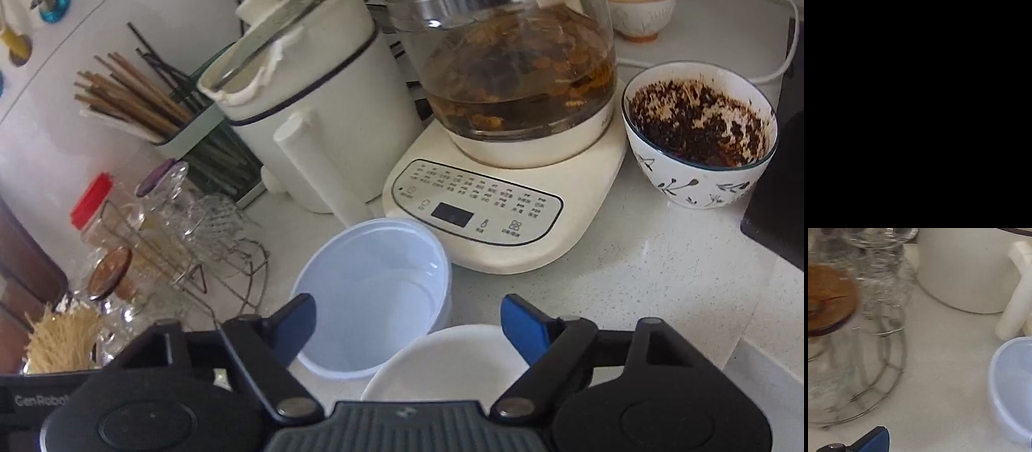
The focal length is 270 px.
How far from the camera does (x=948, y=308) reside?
1.134 ft

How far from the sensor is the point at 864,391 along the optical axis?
25.7 cm

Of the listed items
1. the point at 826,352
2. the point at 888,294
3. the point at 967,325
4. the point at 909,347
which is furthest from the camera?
the point at 967,325

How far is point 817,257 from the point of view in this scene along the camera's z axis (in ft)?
0.655

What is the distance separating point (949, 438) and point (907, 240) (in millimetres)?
178

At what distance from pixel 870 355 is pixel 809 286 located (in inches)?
5.53

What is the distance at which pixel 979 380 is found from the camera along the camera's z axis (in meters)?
0.286

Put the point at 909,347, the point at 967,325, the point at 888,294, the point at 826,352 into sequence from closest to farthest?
the point at 826,352, the point at 888,294, the point at 909,347, the point at 967,325

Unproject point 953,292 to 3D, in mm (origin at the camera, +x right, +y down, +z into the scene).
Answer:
(39, -58, 326)

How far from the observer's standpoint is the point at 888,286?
0.774ft

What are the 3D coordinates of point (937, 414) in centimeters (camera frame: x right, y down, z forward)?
(1.6, 7.1, 25.6)

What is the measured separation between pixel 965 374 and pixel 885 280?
130mm

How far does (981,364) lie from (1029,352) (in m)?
0.056

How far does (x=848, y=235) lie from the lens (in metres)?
0.201

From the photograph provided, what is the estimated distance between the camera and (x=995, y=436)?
0.813 feet

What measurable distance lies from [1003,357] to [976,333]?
7.5 centimetres

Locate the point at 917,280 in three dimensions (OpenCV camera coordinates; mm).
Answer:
(-5, -81, 369)

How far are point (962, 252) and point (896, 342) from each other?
0.119m

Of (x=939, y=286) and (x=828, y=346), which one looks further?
(x=939, y=286)

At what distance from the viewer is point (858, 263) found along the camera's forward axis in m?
0.221

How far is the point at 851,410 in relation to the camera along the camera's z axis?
0.246 meters

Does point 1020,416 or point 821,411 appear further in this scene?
point 1020,416
